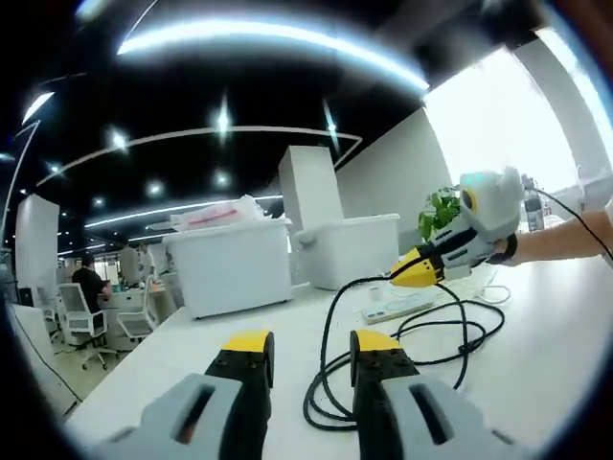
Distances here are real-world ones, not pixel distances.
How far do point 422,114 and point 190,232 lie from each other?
3202 millimetres

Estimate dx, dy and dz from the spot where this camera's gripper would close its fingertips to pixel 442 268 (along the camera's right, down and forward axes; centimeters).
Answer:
(14.9, -1.1, 6.8)

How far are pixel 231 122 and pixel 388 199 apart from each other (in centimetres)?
286.1

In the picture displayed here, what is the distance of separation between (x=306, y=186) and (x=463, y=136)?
2450 millimetres

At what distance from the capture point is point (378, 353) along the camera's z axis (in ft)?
0.263

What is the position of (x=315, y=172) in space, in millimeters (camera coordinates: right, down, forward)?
(40, -1004, 3225)

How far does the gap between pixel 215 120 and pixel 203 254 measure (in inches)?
107.89

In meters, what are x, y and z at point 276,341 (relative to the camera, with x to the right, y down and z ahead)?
(-0.070, 0.205, 0.343)

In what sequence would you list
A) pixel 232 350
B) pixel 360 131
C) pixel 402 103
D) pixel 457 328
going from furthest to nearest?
1. pixel 360 131
2. pixel 402 103
3. pixel 457 328
4. pixel 232 350

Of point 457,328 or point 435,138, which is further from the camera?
point 435,138

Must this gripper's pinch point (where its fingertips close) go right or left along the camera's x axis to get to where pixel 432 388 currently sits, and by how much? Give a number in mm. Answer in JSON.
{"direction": "right", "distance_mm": 45}

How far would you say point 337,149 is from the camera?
388.4 cm

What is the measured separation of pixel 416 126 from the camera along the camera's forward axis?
2473 millimetres

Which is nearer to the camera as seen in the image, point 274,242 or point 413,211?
point 274,242

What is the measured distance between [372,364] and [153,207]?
555.2cm

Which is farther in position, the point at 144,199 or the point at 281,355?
the point at 144,199

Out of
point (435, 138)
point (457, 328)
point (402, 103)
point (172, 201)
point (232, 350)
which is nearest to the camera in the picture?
point (232, 350)

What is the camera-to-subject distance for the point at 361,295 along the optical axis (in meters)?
0.570

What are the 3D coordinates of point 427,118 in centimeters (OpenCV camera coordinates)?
(166.1, -167.8, 223.5)

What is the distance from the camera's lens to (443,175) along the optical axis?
2.238 m

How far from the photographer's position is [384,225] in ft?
2.590

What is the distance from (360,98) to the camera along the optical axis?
97.46 inches

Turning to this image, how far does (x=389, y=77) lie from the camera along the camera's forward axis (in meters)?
2.014

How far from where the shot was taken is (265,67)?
1.734 meters

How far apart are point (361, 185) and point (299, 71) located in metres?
2.564

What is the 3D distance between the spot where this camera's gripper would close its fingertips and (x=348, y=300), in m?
0.466

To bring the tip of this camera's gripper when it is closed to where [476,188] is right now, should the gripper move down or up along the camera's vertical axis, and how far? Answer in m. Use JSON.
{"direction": "up", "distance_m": 0.099}
